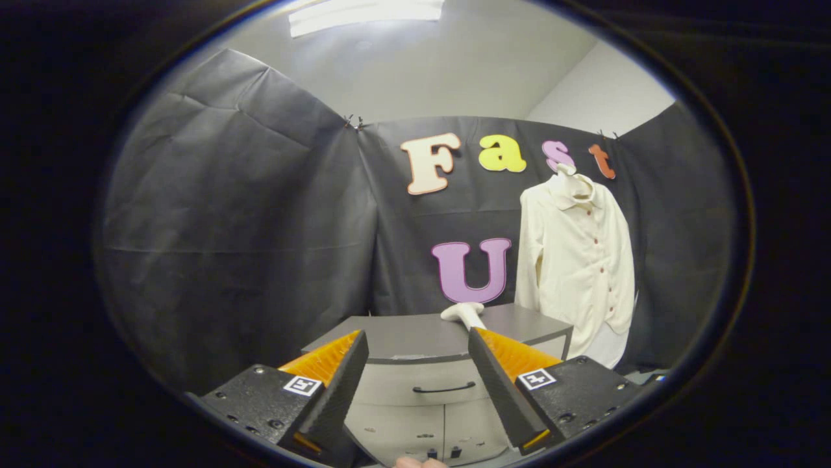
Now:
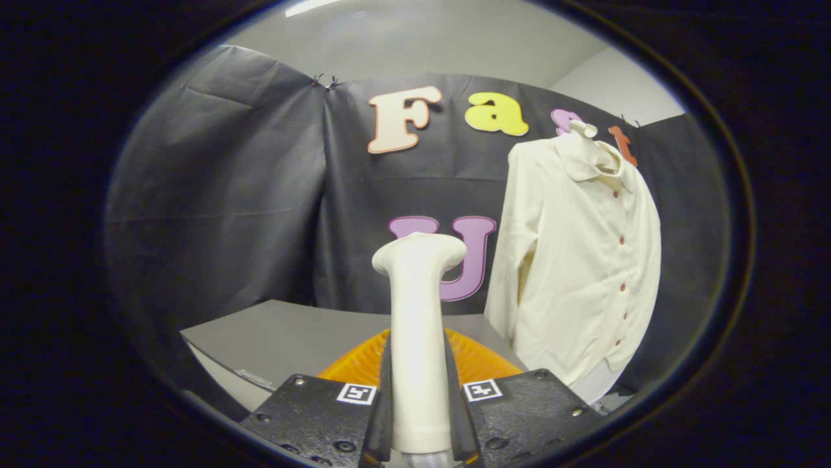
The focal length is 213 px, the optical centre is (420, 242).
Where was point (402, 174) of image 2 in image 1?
[438, 211]
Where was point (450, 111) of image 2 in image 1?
[467, 154]
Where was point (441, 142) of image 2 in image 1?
[464, 182]
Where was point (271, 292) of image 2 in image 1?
[350, 310]
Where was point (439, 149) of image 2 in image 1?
[463, 189]
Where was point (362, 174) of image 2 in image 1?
[403, 211]
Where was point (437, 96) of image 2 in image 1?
[457, 143]
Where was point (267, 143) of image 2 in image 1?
[329, 186]
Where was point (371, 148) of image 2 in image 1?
[411, 190]
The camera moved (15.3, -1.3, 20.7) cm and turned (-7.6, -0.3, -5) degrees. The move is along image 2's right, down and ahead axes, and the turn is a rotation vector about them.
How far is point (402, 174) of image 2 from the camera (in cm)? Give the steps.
Same point in image 1: (438, 211)
Lens distortion: too large to triangulate
Estimated depth ~ 64.8 cm
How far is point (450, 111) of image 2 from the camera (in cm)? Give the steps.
Same point in image 1: (467, 154)
Lens distortion: too large to triangulate
Estimated depth ~ 63.2 cm
